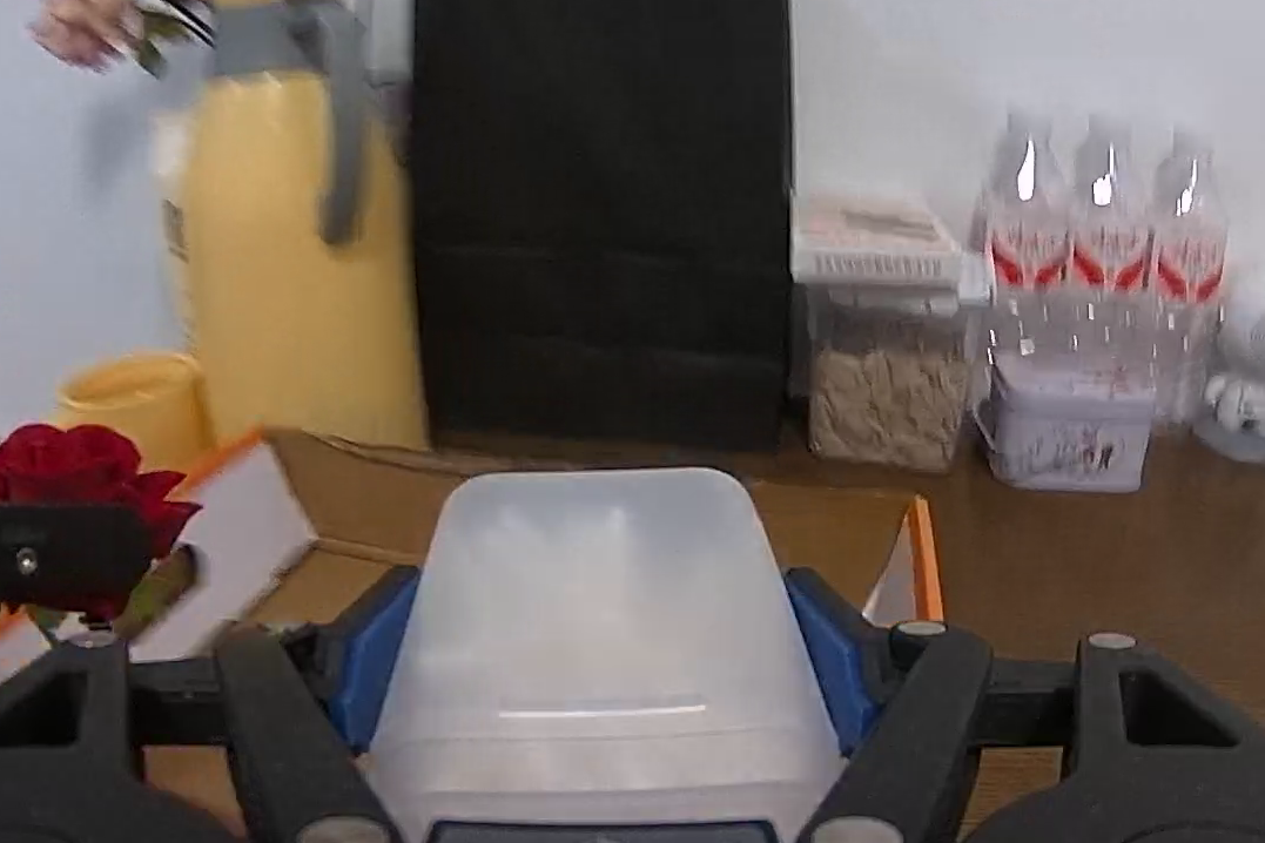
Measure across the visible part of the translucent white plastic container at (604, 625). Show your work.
True size ≈ 5.2 cm
Opposite edges: (397, 658), (808, 654)
Apparent size = √((808 - 397)² + (658 - 654)²) = 411 px
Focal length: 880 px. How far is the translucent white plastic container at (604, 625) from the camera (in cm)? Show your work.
Depth = focal length × true size / apparent size = 880 × 5.2 / 411 = 11.1 cm
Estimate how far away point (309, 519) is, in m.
0.445
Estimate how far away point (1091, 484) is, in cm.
48.5
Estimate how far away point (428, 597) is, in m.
0.114
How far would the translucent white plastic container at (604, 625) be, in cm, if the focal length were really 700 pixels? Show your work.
Depth = focal length × true size / apparent size = 700 × 5.2 / 411 = 8.9 cm
